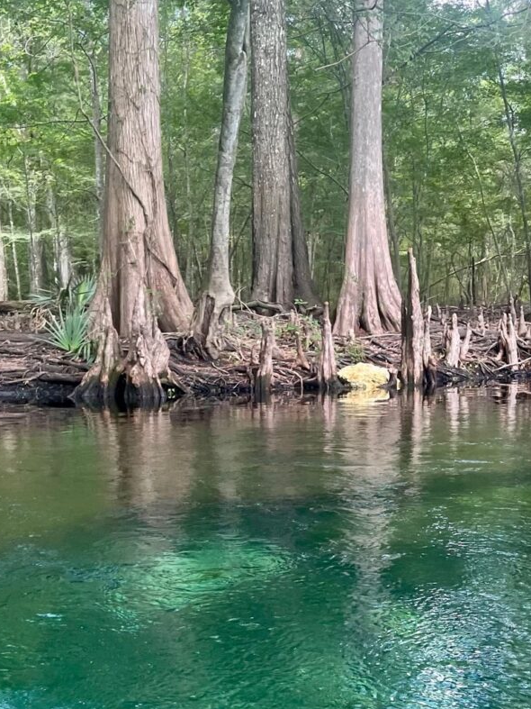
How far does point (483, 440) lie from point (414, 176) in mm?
23317

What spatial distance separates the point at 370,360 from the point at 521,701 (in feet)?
36.6

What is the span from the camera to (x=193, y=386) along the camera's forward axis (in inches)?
457

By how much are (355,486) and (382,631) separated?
2.54m

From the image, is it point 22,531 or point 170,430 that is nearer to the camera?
point 22,531

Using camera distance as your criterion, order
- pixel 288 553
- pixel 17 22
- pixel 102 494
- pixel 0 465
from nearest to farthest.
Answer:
pixel 288 553 → pixel 102 494 → pixel 0 465 → pixel 17 22

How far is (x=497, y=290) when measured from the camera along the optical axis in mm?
41571

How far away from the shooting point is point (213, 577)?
3.53m

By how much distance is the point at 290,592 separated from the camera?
3.32 meters

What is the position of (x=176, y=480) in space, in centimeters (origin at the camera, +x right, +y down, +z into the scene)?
(-57, 82, 561)

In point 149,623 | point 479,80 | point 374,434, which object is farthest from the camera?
point 479,80

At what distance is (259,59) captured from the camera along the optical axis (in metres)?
16.4

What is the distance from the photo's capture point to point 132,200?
11195 mm

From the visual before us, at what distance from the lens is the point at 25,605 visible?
3140mm

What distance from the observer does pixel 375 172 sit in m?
15.8

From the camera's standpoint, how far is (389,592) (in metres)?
3.31

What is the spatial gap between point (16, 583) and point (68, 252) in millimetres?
30778

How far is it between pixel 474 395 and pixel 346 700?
9815 millimetres

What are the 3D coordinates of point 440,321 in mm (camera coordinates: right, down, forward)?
(3181, -556, 16467)

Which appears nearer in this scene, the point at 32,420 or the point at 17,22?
the point at 32,420

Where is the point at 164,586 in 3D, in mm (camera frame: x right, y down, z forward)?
(-402, 918, 3399)

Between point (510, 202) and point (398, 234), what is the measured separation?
12.9 feet
